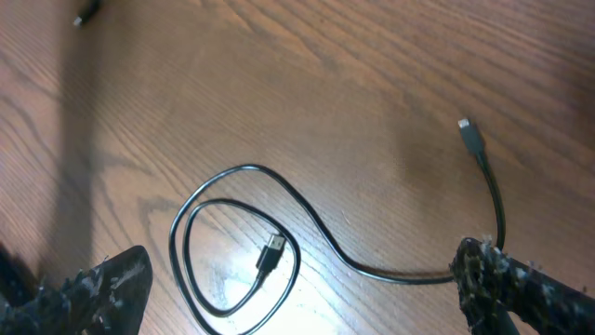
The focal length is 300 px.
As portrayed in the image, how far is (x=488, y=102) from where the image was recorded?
0.759 ft

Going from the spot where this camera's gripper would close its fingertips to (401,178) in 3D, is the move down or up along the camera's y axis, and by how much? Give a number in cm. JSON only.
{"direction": "up", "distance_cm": 2.5}

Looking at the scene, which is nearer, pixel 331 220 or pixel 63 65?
pixel 331 220

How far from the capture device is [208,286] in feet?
0.932

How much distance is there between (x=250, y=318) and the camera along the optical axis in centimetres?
26.8

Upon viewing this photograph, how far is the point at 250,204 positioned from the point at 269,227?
0.092ft

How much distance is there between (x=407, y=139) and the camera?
0.246 metres

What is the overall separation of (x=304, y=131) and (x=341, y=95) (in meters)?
0.046

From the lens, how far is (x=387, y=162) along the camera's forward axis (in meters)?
0.249

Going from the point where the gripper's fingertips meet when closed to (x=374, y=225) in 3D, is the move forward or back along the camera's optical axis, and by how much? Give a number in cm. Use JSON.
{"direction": "forward", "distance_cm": 15.1}

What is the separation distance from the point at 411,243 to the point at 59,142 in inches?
16.43

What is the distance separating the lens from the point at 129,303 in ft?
0.276

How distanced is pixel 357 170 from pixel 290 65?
0.390 feet

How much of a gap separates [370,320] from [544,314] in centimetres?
19.8

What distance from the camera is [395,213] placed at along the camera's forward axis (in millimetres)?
242

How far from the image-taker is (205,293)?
0.933ft

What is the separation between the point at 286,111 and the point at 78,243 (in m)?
0.283

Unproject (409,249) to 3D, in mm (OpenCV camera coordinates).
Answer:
(90, 65, 235)

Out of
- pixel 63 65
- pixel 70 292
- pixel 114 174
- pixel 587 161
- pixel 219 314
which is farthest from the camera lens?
pixel 63 65

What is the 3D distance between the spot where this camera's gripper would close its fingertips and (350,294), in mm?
171

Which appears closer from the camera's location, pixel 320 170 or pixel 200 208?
pixel 320 170

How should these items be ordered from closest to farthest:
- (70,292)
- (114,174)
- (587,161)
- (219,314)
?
(70,292), (587,161), (219,314), (114,174)

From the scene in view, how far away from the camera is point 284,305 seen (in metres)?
0.260

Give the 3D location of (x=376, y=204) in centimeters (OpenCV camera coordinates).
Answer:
(6.7, 3.1, 24.7)

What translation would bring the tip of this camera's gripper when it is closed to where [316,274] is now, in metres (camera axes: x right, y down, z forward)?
(0.019, 0.057, 0.160)

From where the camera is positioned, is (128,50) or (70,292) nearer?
(70,292)

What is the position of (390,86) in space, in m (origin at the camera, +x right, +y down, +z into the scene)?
(0.081, -0.068, 0.256)
